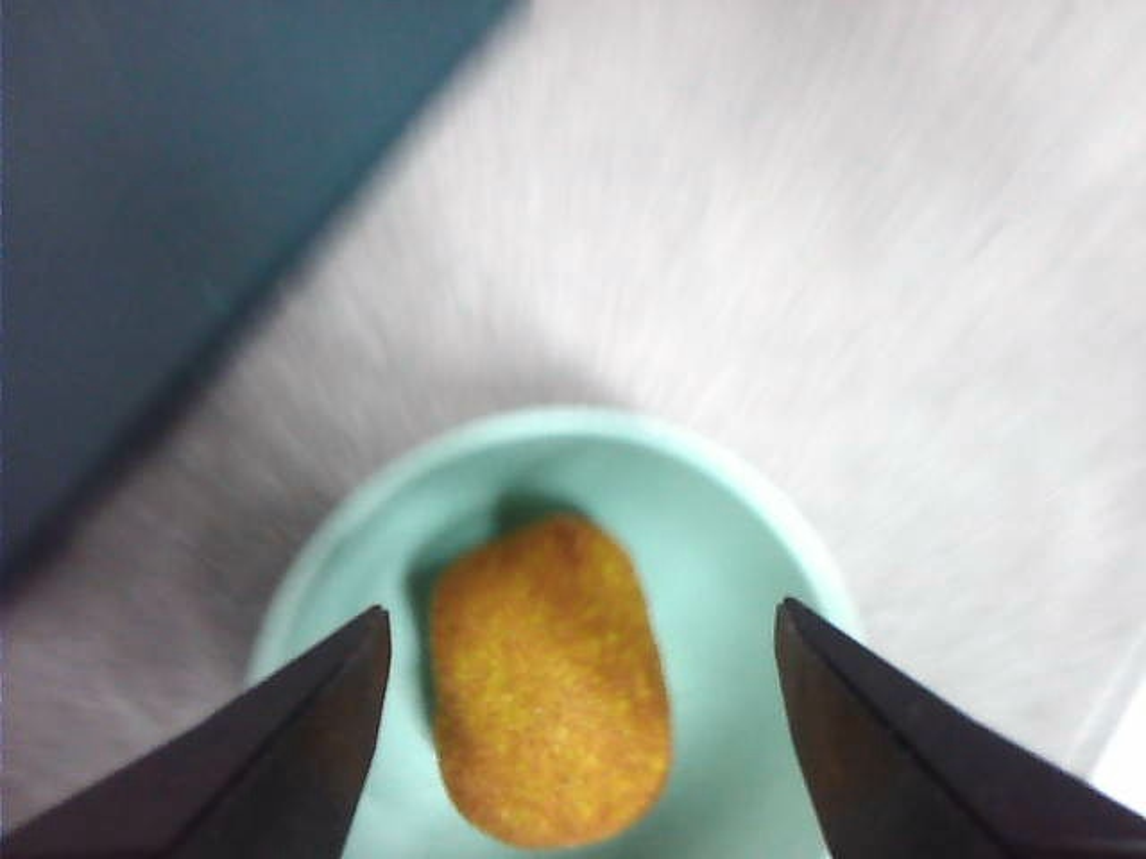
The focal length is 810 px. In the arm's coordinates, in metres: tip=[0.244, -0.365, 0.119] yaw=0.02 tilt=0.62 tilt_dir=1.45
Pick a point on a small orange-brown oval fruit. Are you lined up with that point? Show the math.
Small orange-brown oval fruit: pixel (550, 680)
Where the gripper would land if lowered straight down: (570, 630)
Gap right in the image ≈ -0.004 m
Gap up in the image ≈ -0.010 m
Image right, in the arm's axes = (cos(yaw), sin(yaw)) = (cos(0.02), sin(0.02)) = (1.000, 0.020)
Image up, in the arm's axes = (-sin(yaw), cos(yaw)) = (-0.020, 1.000)
Move = gap right × image right + gap up × image up = -0.004 × (1.000, 0.020) + (-0.010) × (-0.020, 1.000) = (-0.004, -0.010) m
New position = tip + move = (0.244, -0.365) + (-0.004, -0.010) = (0.240, -0.375) m
Length of the move = √((-0.004)² + (-0.010)²) = 0.011 m
Lined up (within 0.02 m)? 0.011 < 0.02, so yes
